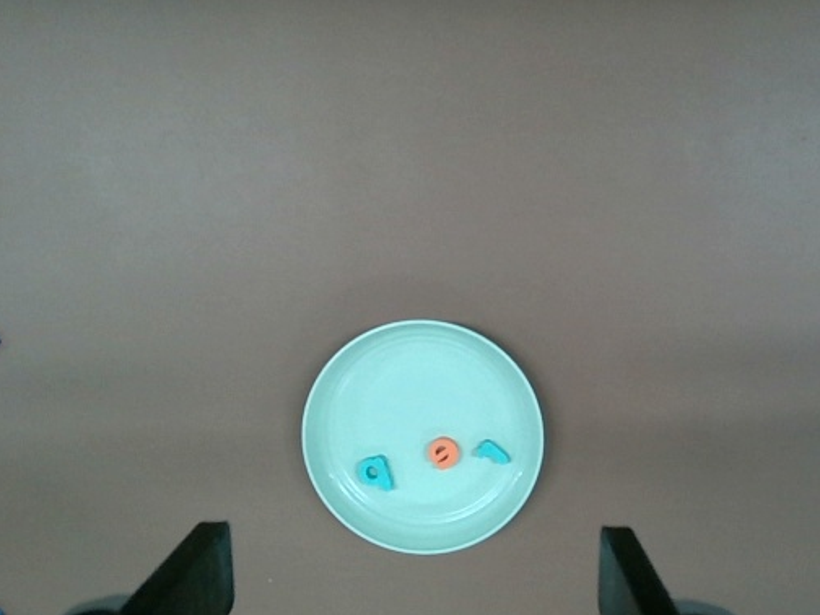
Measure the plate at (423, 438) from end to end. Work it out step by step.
Actual span ≈ 19.6 cm
Endpoints: (303, 437), (542, 437)
Span in the image = 542 - 303 = 239 px
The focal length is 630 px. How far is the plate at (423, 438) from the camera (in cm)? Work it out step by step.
Depth = focal length * actual span / span in the image = 630 * 19.6 / 239 = 51.7 cm
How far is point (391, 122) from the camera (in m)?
0.505
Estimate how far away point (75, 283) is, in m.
0.533
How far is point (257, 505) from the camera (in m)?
0.552
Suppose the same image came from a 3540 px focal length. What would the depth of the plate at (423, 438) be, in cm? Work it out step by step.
Depth = focal length * actual span / span in the image = 3540 * 19.6 / 239 = 290.3 cm
